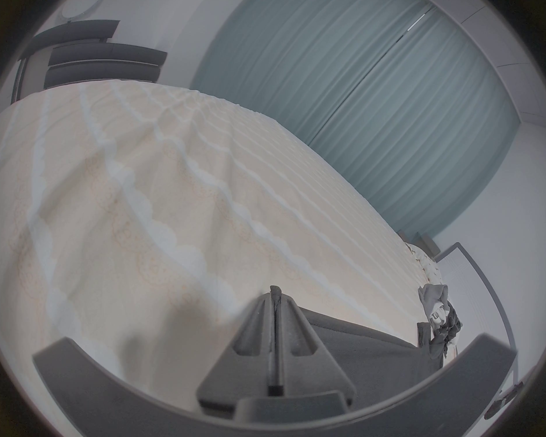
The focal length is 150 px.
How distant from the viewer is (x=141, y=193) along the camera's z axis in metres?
0.092

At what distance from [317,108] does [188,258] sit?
5.153ft

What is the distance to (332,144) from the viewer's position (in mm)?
1264

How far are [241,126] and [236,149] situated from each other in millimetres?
198

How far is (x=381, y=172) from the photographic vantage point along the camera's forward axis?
120.5 centimetres

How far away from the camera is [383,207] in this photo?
133.1 cm

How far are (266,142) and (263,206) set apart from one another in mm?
293

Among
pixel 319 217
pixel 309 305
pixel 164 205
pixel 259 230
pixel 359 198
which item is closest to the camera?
pixel 164 205

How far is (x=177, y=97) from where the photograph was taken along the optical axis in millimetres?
275

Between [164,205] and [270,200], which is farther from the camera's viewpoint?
[270,200]

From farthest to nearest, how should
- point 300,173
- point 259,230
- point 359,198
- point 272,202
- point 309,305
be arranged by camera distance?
point 359,198 → point 300,173 → point 272,202 → point 259,230 → point 309,305

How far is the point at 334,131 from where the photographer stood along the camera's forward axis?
1205 millimetres

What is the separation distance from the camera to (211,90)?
145.6cm

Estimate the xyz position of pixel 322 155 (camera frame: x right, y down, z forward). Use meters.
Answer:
(0.466, -0.604, 1.334)

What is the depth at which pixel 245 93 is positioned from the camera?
1.328 metres

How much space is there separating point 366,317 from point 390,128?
1.583m

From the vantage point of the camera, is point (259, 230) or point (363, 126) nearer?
point (259, 230)

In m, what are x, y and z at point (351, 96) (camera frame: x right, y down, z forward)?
(0.697, -1.094, 1.020)

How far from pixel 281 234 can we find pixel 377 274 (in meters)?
0.238

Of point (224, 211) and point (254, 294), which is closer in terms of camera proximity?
point (254, 294)

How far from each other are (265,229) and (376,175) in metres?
1.526

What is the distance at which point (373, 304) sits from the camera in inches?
7.11

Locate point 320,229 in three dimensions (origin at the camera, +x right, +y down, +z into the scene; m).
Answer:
(0.075, 0.017, 0.232)
